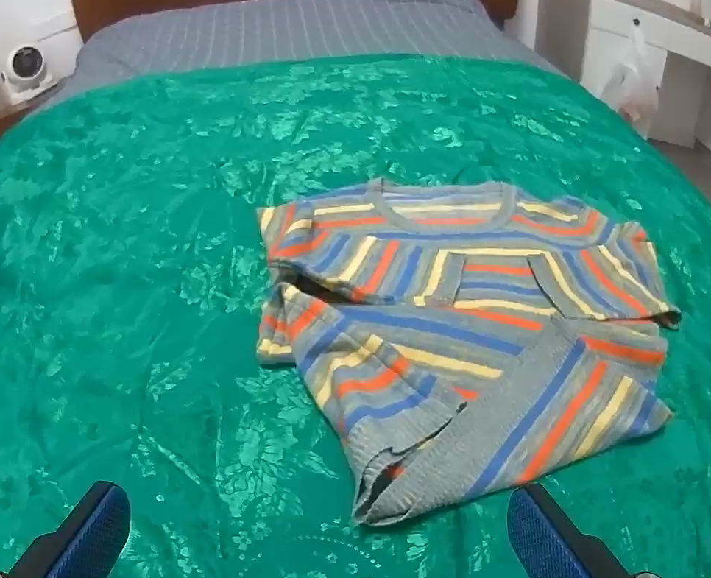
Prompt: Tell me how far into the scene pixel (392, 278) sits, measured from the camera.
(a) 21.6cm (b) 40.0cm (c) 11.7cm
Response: (b)

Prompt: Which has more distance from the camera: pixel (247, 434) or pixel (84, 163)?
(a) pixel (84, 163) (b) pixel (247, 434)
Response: (a)

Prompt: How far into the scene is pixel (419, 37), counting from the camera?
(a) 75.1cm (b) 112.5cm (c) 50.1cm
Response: (b)

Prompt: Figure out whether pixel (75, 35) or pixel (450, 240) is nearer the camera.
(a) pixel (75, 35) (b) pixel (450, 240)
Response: (b)

